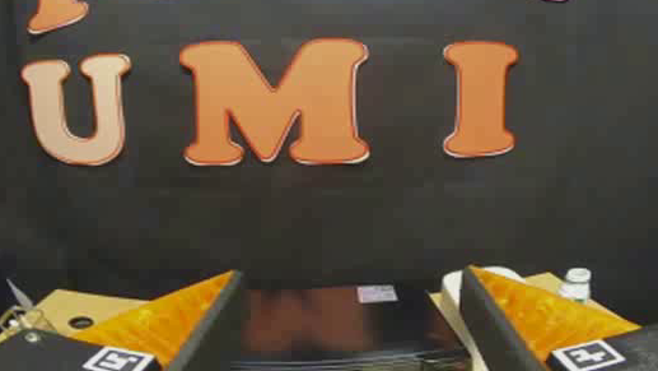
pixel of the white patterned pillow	Can't see any white patterned pillow
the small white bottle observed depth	57.0 cm
